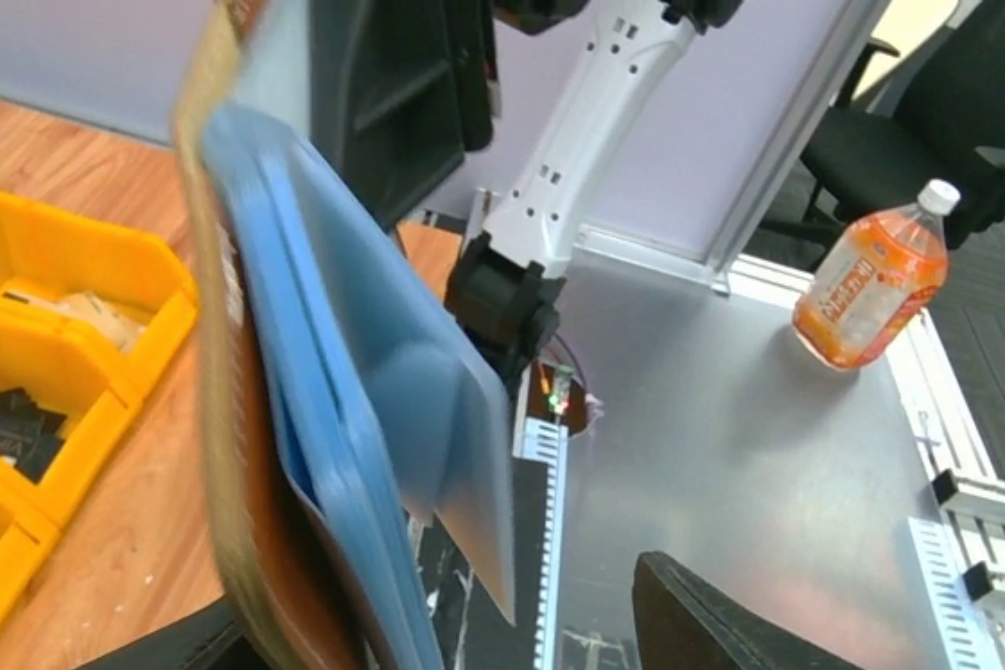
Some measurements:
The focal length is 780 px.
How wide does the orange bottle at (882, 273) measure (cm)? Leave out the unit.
10.5
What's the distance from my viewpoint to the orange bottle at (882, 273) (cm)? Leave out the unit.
76.1
